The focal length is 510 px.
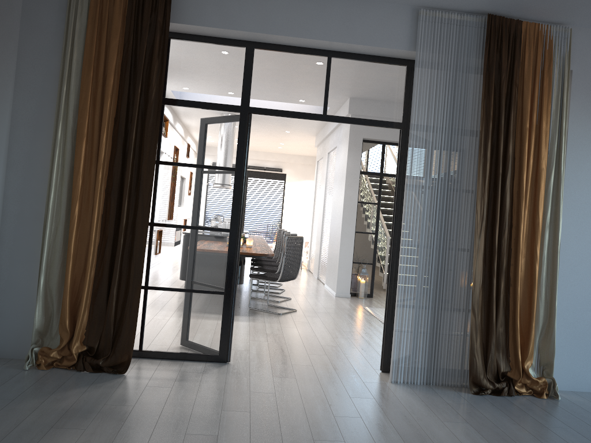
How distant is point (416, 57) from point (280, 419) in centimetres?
295

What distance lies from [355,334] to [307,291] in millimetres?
3172

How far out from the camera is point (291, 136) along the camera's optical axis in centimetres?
1328

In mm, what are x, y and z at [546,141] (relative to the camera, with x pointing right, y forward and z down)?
(2066, 4206, -552)

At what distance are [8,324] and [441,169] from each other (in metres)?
3.59

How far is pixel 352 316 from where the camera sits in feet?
22.5

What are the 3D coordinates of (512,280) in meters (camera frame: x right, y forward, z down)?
(1.76, 4.16, 0.59)

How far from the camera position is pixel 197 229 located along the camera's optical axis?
4247mm

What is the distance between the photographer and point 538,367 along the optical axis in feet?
13.8

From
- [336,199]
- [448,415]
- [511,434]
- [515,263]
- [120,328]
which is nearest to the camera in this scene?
[511,434]

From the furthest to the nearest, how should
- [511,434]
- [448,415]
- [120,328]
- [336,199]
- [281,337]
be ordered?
1. [336,199]
2. [281,337]
3. [120,328]
4. [448,415]
5. [511,434]

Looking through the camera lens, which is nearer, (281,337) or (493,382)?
(493,382)

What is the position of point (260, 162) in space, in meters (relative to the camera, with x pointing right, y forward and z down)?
(-1.15, 16.85, -1.49)

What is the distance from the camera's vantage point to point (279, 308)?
23.0 feet

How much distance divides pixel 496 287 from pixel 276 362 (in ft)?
6.29

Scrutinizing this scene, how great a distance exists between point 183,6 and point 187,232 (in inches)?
71.4

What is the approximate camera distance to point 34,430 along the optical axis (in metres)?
2.74

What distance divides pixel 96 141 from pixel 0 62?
845mm

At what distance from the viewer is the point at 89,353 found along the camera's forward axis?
3.85 metres

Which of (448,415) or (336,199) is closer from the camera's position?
(448,415)

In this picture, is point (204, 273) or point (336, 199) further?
point (336, 199)

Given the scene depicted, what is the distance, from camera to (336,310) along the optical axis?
722 cm

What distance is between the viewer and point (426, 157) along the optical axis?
4.16 meters
